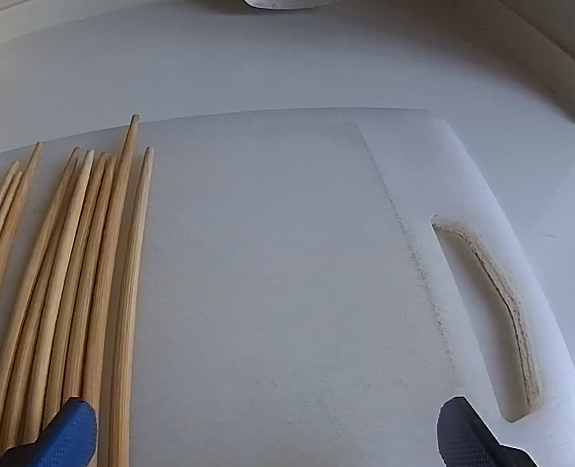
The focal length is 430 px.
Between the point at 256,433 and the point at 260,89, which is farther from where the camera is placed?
the point at 260,89

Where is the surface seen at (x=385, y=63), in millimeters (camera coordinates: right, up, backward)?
(75, 133, -309)

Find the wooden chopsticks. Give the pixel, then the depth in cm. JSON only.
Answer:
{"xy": [68, 350], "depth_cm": 13.7}

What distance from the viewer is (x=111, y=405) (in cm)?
12.6

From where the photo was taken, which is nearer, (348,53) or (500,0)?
(348,53)

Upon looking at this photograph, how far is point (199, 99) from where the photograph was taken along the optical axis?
0.856ft

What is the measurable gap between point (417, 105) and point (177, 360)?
224 mm

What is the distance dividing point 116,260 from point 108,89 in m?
0.17

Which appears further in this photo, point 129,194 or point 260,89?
point 260,89

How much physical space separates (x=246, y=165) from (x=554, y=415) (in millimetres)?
178

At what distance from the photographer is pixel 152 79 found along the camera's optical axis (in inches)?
11.02

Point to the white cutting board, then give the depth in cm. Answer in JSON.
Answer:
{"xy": [279, 350], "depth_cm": 14.8}

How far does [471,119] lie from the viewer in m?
0.27

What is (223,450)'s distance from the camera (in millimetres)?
124

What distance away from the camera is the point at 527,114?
0.945 feet

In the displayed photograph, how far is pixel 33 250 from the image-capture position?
16.3cm

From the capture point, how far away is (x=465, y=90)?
0.972ft

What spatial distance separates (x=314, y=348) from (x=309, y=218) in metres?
0.06

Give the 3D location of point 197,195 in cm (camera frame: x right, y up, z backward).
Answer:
(-4.1, 1.8, -19.4)
